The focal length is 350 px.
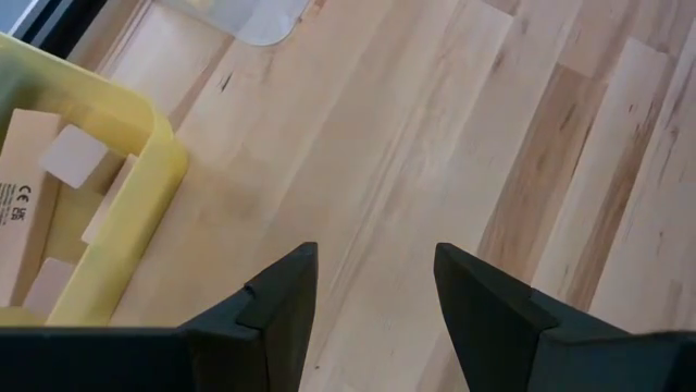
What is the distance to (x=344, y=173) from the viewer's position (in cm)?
24.5

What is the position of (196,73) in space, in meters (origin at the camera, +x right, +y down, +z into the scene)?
(-0.110, -0.090, 0.250)

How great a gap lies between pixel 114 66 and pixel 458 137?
0.25m

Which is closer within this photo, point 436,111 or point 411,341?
point 411,341

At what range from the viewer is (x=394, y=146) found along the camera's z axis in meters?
0.25

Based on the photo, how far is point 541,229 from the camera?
247 mm

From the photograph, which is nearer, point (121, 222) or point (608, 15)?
point (121, 222)

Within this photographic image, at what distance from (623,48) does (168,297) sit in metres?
0.38

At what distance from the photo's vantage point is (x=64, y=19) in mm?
238

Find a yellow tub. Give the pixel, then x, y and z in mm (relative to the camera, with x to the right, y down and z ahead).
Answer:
(121, 207), at (-116, 4, 177)

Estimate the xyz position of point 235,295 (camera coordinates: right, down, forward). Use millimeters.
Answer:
(-23, 19, 71)

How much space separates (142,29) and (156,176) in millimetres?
129

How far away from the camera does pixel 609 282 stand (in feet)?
0.80

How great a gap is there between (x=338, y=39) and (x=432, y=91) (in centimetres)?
8.0

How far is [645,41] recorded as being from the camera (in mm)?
277

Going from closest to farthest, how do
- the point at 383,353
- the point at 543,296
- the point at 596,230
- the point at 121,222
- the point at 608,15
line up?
the point at 543,296
the point at 121,222
the point at 383,353
the point at 596,230
the point at 608,15

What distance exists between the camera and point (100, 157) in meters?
0.21

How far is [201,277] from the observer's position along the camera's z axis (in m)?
0.23
